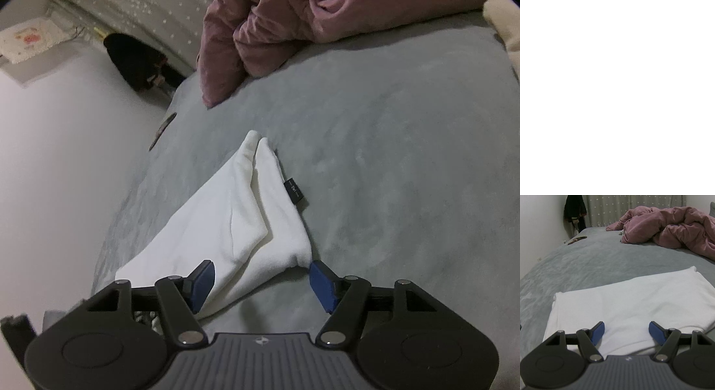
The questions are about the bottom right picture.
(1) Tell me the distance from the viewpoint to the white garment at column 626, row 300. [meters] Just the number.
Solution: 0.196
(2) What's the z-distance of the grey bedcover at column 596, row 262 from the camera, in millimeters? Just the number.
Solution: 379
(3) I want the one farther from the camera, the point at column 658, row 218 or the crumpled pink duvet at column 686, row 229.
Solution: point at column 658, row 218
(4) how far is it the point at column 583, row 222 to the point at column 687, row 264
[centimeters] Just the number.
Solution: 244.3
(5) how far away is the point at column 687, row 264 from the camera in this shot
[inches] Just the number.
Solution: 12.1
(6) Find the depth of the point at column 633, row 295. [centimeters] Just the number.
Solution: 20.3
